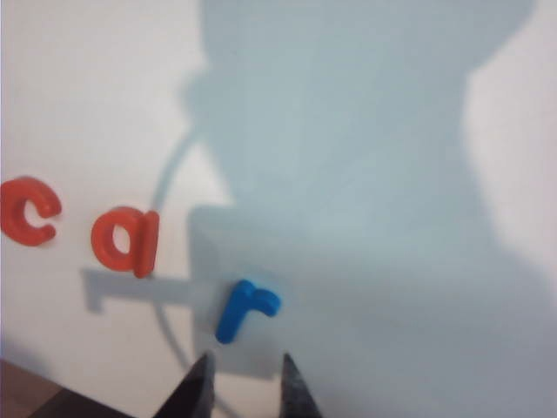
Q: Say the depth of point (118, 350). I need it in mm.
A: 149 mm from the camera.
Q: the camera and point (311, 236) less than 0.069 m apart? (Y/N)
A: N
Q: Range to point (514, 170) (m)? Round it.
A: Point (514, 170) sits about 0.10 m away.
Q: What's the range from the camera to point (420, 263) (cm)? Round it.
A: It's roughly 12 cm from the lens.
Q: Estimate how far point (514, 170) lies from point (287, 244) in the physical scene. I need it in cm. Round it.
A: I'd say 7 cm.
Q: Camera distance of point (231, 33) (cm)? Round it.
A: 11 cm, roughly.
